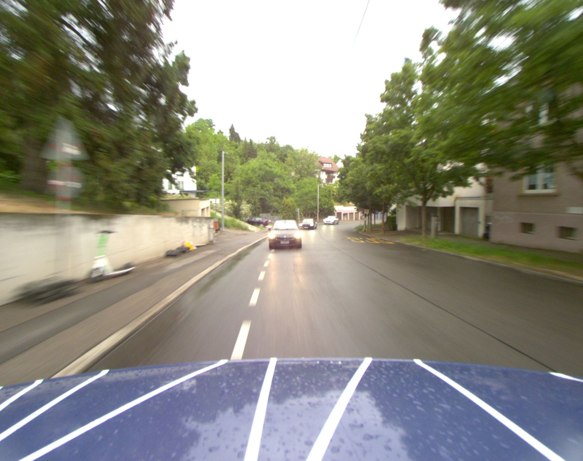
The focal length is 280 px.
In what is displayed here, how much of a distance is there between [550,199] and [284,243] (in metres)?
12.0

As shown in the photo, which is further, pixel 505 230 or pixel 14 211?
pixel 505 230

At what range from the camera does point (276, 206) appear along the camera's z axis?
49.4m

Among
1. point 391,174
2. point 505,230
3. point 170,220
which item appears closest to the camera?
point 170,220

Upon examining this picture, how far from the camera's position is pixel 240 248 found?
14600mm

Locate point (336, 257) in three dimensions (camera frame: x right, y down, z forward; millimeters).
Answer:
(1727, 1050, 11374)

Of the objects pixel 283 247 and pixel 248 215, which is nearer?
pixel 283 247

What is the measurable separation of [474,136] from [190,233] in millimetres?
12562

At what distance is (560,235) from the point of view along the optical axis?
1282 cm

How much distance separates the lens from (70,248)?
5.70m

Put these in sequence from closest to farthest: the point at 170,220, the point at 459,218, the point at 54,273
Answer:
the point at 54,273 < the point at 170,220 < the point at 459,218

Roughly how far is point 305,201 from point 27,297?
61600mm

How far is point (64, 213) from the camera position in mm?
7529

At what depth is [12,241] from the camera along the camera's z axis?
14.4 feet

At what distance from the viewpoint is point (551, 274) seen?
8.68 meters

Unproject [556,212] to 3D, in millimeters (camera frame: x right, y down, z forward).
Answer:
(11328, -804, 12833)

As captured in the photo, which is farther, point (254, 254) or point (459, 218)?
point (459, 218)

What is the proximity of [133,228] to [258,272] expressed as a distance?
400cm

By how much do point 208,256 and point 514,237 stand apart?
15099mm

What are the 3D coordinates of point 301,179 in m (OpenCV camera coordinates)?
(1.94, -11.63, 63.60)

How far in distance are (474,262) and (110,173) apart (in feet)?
41.8

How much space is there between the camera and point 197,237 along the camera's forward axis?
13925 millimetres

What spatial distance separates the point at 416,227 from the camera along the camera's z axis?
30.4 meters
